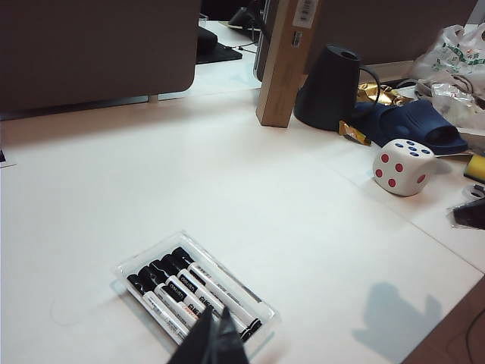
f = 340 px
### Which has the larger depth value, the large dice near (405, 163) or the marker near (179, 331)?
the large dice

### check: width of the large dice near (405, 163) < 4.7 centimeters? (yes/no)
no

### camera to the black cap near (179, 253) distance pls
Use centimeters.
43.4 centimeters

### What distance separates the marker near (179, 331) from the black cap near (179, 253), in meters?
0.105 meters

